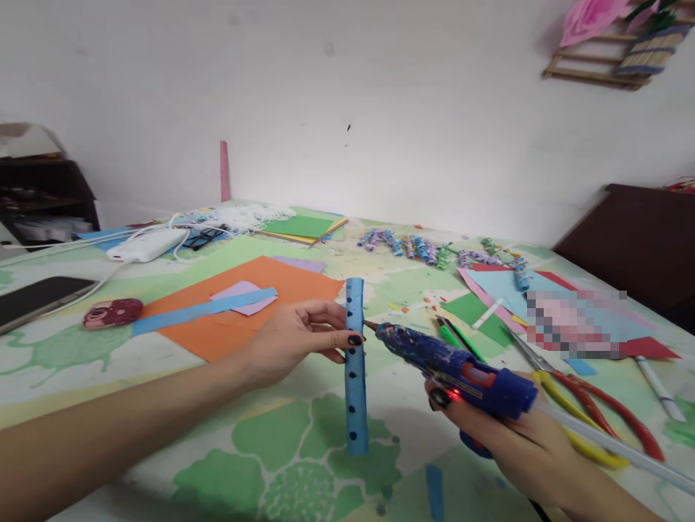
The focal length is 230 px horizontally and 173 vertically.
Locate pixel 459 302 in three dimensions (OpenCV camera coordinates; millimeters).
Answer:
(209, 103, 430)

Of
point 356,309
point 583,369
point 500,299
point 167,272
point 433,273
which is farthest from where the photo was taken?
point 433,273

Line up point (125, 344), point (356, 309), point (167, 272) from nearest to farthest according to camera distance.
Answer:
point (356, 309) < point (125, 344) < point (167, 272)

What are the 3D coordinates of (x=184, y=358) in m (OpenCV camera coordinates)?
(-0.184, 0.146, 0.249)

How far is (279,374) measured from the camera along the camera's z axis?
0.19 meters

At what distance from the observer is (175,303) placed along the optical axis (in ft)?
1.07

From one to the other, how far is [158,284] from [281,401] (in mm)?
310

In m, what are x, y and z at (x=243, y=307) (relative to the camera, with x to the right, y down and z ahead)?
(-0.155, 0.092, 0.332)

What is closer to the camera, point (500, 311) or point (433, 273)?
point (500, 311)

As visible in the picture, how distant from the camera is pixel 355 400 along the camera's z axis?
18.9cm

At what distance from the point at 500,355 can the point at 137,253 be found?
2.111ft

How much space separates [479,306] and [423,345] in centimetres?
33.2

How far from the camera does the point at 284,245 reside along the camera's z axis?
1.841 ft

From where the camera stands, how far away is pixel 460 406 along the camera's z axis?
142 mm

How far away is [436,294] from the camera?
0.45 m

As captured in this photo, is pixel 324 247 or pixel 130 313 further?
pixel 324 247

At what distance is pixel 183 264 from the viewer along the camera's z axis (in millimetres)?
423

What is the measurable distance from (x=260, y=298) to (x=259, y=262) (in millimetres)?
141

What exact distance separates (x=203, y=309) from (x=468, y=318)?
0.42 meters

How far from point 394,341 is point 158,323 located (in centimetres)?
31.3

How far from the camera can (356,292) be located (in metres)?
0.22

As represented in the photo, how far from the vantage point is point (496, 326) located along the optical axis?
1.247 ft

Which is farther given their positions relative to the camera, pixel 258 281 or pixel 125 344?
pixel 258 281
